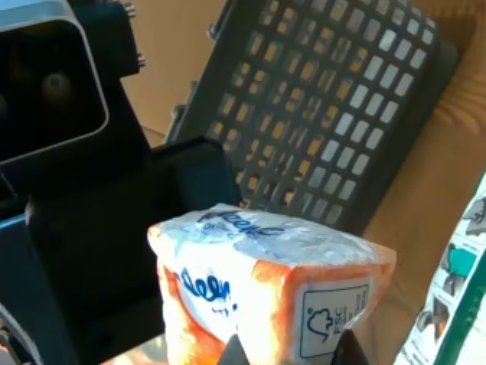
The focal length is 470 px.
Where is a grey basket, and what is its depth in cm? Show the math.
Pixel: (329, 69)
Edges: (211, 30), (410, 143)
Size in pixels = sqrt((410 - 211)^2 + (143 - 30)^2) = 229 px
True size: about 27.6 cm
Distance = focal length * true size / size in pixels = 470 * 27.6 / 229 = 56.6 cm
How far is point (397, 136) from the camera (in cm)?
58.1
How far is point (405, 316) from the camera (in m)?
0.462
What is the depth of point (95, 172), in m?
0.169
